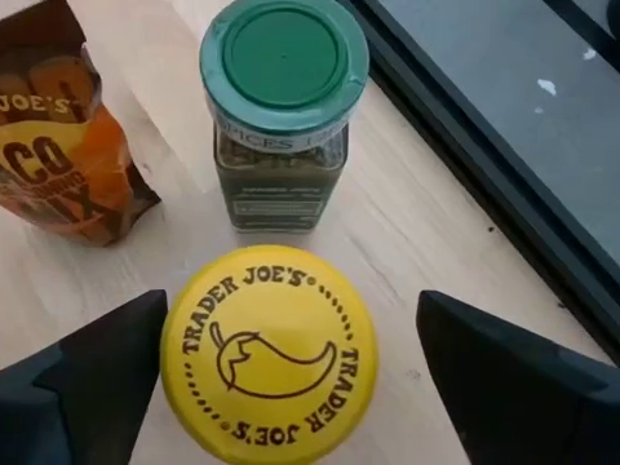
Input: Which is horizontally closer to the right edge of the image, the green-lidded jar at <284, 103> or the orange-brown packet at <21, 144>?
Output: the green-lidded jar
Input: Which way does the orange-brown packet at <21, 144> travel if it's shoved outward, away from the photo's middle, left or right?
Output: left
